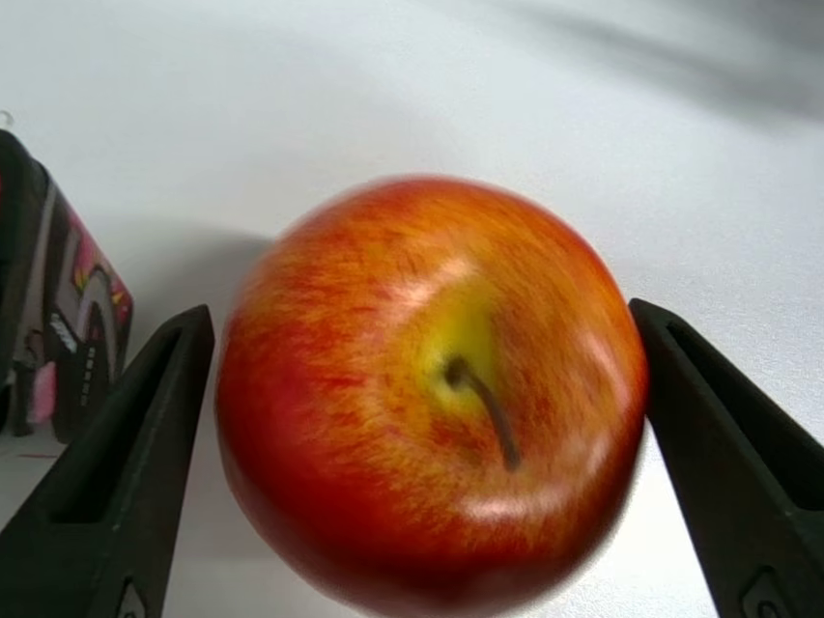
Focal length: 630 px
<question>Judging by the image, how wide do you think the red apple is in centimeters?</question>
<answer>6.5</answer>
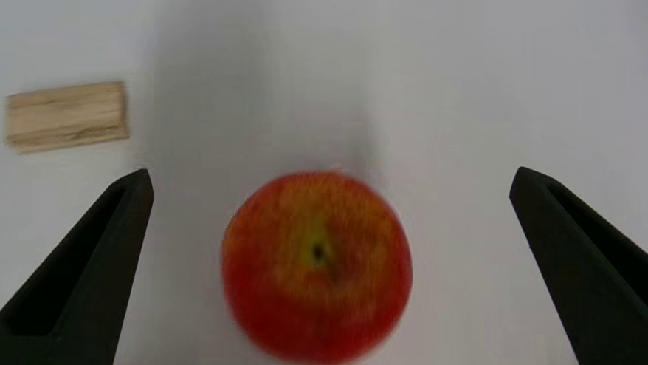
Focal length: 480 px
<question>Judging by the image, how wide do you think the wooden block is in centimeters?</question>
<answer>3.4</answer>
